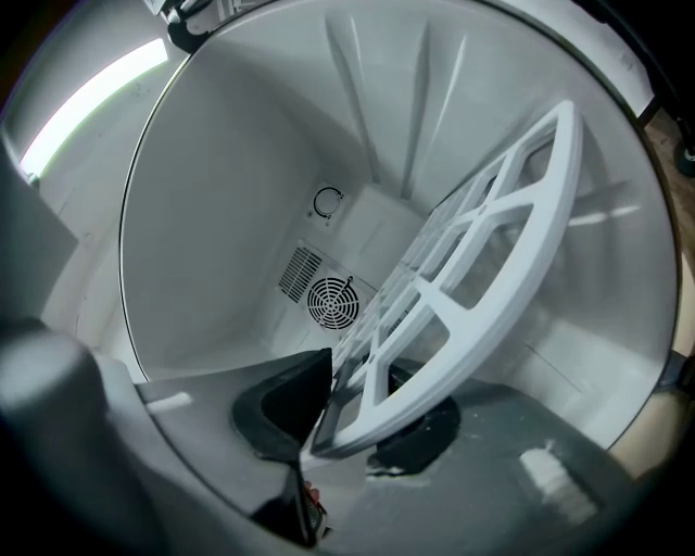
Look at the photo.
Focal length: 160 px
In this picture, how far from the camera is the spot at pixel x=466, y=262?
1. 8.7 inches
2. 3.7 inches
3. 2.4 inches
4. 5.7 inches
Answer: 3
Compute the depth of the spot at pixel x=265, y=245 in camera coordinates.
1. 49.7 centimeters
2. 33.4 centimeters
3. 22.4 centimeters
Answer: 3
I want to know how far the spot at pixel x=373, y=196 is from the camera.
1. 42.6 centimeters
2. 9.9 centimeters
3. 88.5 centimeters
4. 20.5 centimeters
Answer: 4
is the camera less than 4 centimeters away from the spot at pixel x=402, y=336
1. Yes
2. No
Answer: 2
